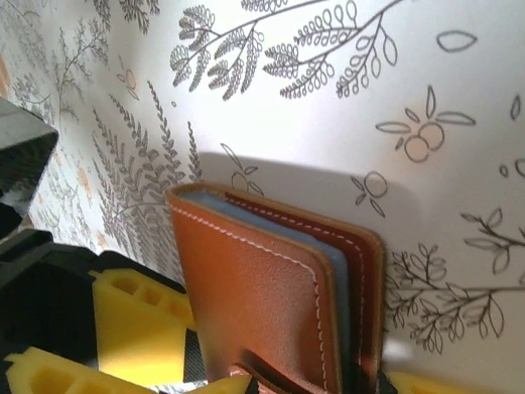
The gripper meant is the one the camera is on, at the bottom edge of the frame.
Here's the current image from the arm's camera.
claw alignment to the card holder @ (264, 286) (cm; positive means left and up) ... [1, 2]
